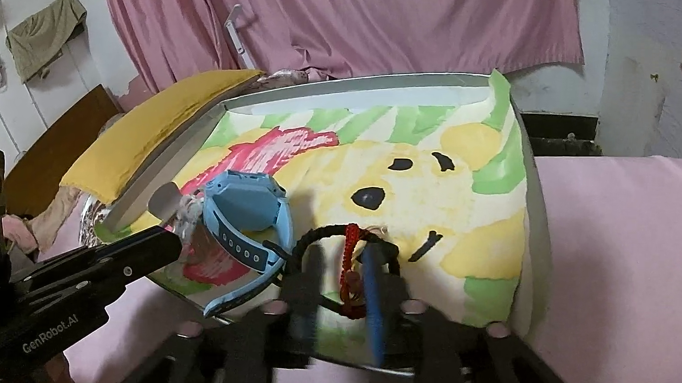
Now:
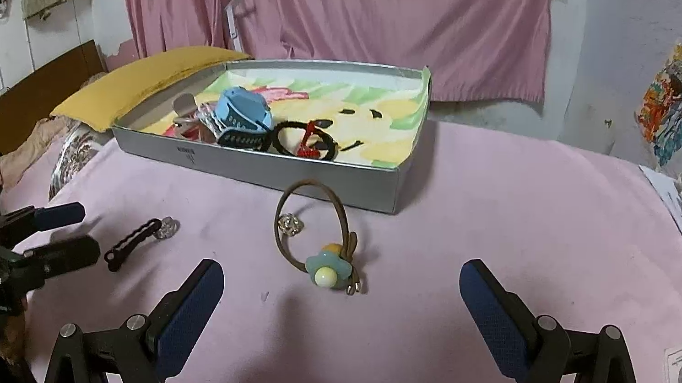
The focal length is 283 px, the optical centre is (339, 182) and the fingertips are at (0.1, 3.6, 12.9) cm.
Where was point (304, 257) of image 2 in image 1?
out of view
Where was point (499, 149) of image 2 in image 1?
[618, 194]
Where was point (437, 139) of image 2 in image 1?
[543, 193]
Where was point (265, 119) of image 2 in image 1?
[279, 219]
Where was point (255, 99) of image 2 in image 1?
[257, 187]
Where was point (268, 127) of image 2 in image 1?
[285, 247]
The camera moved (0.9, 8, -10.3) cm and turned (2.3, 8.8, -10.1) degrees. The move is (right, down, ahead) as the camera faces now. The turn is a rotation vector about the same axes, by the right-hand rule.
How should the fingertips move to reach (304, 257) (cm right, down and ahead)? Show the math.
Same point in image 1: out of view, so can't triangulate
Estimated depth ≈ 16.7 cm
Right of the camera = (x − centre x) × depth ÷ focal length = (304 − 339) × 16.7 ÷ 283 = -2.1 cm
Down from the camera = (y − centre y) × depth ÷ focal length = (257 − 182) × 16.7 ÷ 283 = 4.4 cm
Offset = (right, down, depth) − fingertips = (-2.1, 4.4, 16.7) − (0.1, 3.6, 12.9) = (-2.2, 0.8, 3.8) cm
Between the fingers? no
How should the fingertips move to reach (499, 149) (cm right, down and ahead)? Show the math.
Same point in image 1: (618, 194)
Lens distortion: too large to triangulate
Estimated depth ≈ 25.1 cm
Right of the camera ≈ 16.2 cm
Down from the camera ≈ -3.3 cm
Offset = (right, down, depth) − fingertips = (16.2, -3.3, 25.1) − (0.1, 3.6, 12.9) = (16.1, -6.9, 12.2) cm
Between the fingers? no
